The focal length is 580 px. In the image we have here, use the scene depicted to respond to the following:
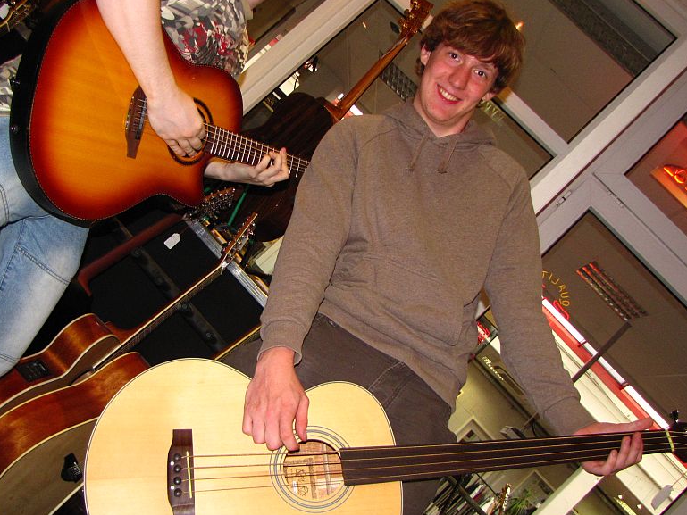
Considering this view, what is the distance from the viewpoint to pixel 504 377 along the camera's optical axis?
403cm

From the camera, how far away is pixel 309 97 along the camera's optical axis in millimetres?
3443

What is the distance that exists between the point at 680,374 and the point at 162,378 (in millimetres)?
3577

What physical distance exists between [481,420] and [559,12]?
3018mm

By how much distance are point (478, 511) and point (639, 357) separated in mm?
1676

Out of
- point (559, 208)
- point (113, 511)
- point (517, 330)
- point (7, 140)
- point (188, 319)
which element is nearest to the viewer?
point (113, 511)

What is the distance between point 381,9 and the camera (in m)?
3.96

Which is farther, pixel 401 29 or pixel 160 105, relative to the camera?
pixel 401 29

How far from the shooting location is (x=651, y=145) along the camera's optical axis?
12.8ft

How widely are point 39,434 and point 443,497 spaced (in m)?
2.45

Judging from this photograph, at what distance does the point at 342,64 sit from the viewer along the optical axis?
13.0 feet

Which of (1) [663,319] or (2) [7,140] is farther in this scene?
(1) [663,319]

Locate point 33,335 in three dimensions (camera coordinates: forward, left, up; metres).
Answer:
(2.00, 1.08, -0.27)

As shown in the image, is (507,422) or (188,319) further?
(507,422)

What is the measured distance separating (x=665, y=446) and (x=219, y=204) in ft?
7.41

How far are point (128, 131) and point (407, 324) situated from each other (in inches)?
45.0

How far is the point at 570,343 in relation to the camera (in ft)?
13.0

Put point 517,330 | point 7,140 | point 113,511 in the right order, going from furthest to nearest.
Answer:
point 517,330 → point 7,140 → point 113,511

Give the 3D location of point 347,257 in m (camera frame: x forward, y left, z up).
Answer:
(1.91, -0.01, 0.00)

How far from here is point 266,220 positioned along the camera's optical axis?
10.7 ft

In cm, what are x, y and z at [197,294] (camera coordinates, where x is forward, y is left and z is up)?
(324, 82, -21)

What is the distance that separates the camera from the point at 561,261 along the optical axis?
13.1 feet

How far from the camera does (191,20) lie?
6.50ft
